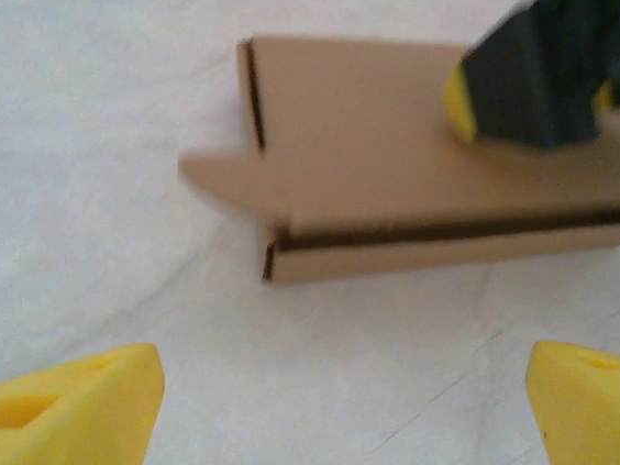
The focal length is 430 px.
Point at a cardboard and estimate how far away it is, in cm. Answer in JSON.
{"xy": [360, 181], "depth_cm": 19.9}
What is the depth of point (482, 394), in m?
0.251
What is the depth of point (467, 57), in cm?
18.8
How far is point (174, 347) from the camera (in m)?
0.233
